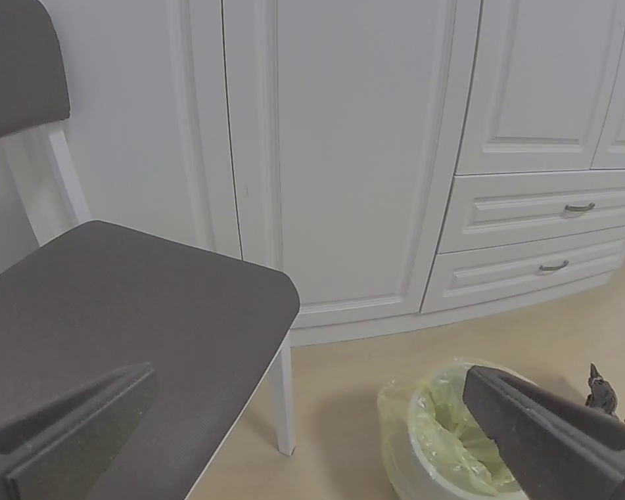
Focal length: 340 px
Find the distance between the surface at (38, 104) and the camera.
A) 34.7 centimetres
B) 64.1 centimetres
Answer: A) 34.7 centimetres
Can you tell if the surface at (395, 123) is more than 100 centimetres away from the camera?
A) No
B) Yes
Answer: A) No
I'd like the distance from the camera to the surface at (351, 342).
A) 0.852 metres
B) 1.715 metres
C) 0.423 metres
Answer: A) 0.852 metres
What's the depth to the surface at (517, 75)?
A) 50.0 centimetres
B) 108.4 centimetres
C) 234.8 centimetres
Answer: A) 50.0 centimetres
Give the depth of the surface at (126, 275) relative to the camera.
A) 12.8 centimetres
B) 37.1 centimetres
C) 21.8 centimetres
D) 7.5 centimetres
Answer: B) 37.1 centimetres
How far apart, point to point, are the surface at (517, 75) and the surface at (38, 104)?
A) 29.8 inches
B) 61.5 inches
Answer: A) 29.8 inches
